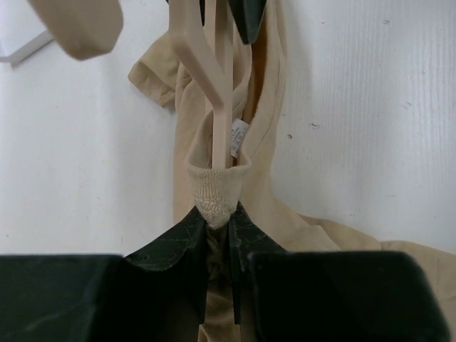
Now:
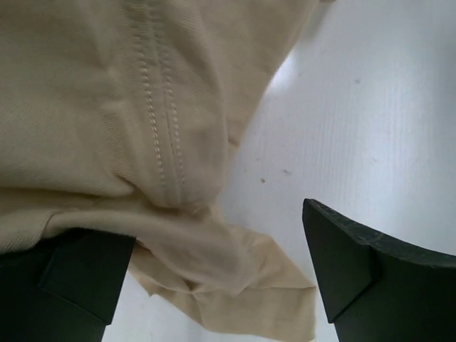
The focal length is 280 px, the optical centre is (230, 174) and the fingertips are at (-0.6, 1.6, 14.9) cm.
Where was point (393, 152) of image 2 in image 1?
[429, 93]
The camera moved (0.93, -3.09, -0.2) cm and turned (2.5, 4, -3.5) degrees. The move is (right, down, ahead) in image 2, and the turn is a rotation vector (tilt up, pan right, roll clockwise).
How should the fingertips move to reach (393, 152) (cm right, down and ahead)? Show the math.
Same point in image 1: (429, 93)
Lens distortion: small
Without the rotation = (429, 93) rotated by (-2.5, -4, 3.5) degrees = (403, 120)
Parallax in y = 120 − 152 = -32 px
Pixels from centre = 120 − 174 = -54 px
Depth = (focal length × move down − pixels from centre × move ahead) ÷ parallax = (280 × (-3.09) − (-54) × (-0.2)) ÷ (-32) = (-865.2 − 10.8) ÷ (-32) = -876 ÷ (-32) = 27.4 cm
Right of the camera ≈ 16.2 cm
Down from the camera ≈ -2.3 cm
From the fingertips = (right, down, depth) − fingertips = (16.2, -2.3, 27.4) − (-0.6, 1.6, 14.9) = (16.8, -3.9, 12.5) cm
Between the fingers? no
